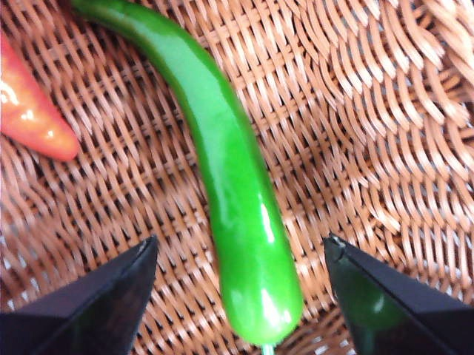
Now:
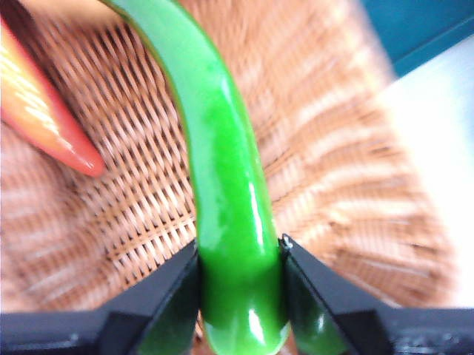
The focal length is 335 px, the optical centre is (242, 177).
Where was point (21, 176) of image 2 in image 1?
out of view
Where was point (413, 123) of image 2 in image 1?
out of view
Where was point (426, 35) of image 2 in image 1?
out of view
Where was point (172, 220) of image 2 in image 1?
[174, 220]
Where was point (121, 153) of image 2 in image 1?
[103, 128]
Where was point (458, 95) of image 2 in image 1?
out of view
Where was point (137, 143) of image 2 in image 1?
[126, 115]
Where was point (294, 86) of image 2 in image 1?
[361, 34]
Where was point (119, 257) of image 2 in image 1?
hidden
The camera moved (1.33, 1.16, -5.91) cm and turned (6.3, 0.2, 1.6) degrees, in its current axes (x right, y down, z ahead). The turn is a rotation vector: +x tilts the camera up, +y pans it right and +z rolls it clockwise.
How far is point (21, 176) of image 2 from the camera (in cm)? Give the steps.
Same point in image 1: out of view, so can't triangulate
Depth ~ 17.9 cm
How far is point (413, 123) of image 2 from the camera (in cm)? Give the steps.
Same point in image 1: out of view, so can't triangulate
Depth ~ 23.1 cm
